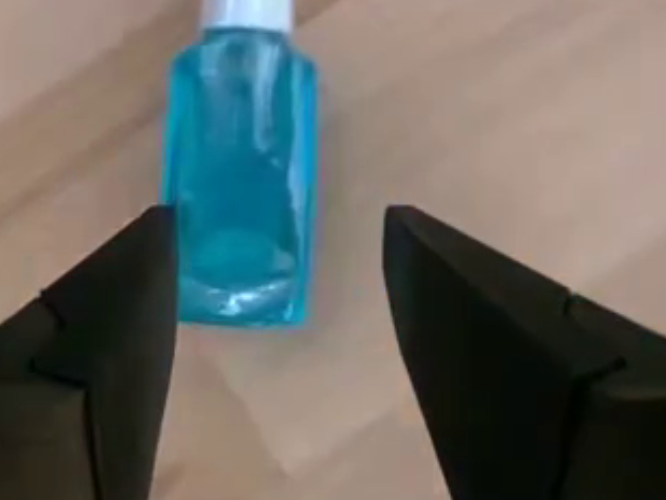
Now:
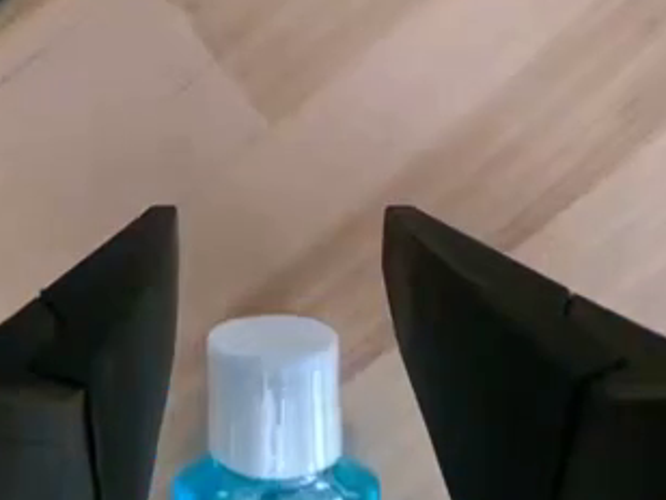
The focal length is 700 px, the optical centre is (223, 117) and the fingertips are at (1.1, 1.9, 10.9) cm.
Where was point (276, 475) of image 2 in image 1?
[242, 24]
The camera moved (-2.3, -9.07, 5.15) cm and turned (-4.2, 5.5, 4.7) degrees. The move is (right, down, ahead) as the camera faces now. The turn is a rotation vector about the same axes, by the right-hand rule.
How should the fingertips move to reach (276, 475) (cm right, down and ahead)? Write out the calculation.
In image 1: (242, 24)
Lens distortion: small
With the camera's turn undone = (242, 24) rotated by (4.2, -5.5, -4.7) degrees = (165, -28)
Disparity in y = -28 - 475 = -503 px
Pixels from centre = -28 - 117 = -145 px
Depth = (focal length · move down - pixels from centre · move ahead) / disparity = (700 · (-9.07) - (-145) · 5.15) / (-503) = (-6349 - (-746.75)) / (-503) = -5602.25 / (-503) = 11.1 cm
Right of the camera = (x - centre x) · depth / focal length = (276 - 223) · 11.1 / 700 = 0.8 cm
Down from the camera = (y - centre y) · depth / focal length = (475 - 117) · 11.1 / 700 = 5.7 cm
Offset = (right, down, depth) - fingertips = (0.8, 5.7, 11.1) - (1.1, 1.9, 10.9) = (-0.3, 3.8, 0.2) cm
Is that point where the fingertips would close? no
